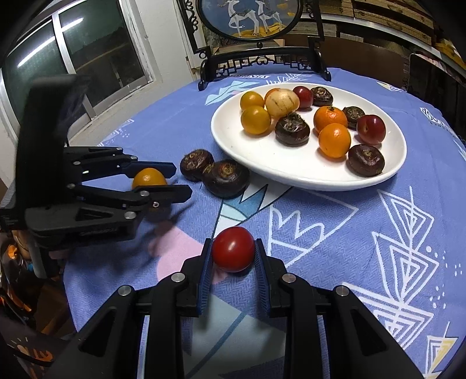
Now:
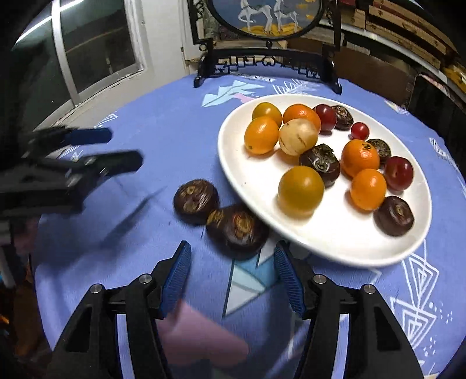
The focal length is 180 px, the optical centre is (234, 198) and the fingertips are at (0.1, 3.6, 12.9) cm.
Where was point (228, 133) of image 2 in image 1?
[220, 116]
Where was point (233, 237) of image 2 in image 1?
[219, 178]
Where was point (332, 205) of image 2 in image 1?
[304, 156]
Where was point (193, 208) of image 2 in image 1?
[193, 165]
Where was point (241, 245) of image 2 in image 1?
[225, 183]
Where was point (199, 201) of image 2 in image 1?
[197, 161]
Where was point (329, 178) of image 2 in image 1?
[297, 136]
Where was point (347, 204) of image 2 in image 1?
[319, 156]
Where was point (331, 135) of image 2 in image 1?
[311, 110]
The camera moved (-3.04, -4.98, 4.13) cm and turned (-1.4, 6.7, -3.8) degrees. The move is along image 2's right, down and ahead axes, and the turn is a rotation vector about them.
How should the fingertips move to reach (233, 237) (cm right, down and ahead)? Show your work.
Match in image 1: (219, 178)
Lens distortion: small
Corrected for the turn = (219, 178) rotated by (1.4, -6.7, 3.8) degrees = (199, 171)
Disparity in y = 171 − 237 = -66 px
Pixels from centre = 171 − 198 = -27 px
Depth = (focal length × move down − pixels from centre × move ahead) / disparity = (180 × (-4.98) − (-27) × 4.13) / (-66) = (-896.4 − (-111.51)) / (-66) = -784.89 / (-66) = 11.9 cm
Right of the camera = (x − centre x) × depth / focal length = (233 − 234) × 11.9 / 180 = -0.1 cm
Down from the camera = (y − centre y) × depth / focal length = (237 − 198) × 11.9 / 180 = 2.6 cm
From the fingertips = (right, down, depth) − fingertips = (-0.1, 2.6, 11.9) − (0.1, 3.6, 12.9) = (-0.2, -1.0, -1.0) cm
Between the fingers? maybe
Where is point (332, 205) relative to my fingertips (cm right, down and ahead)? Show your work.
Match in image 1: (304, 156)
Lens distortion: too large to triangulate
Depth ≈ 14.3 cm
Right of the camera ≈ 8.7 cm
Down from the camera ≈ 0.6 cm
From the fingertips = (right, down, depth) − fingertips = (8.7, 0.6, 14.3) − (0.1, 3.6, 12.9) = (8.6, -3.0, 1.4) cm
Between the fingers? no
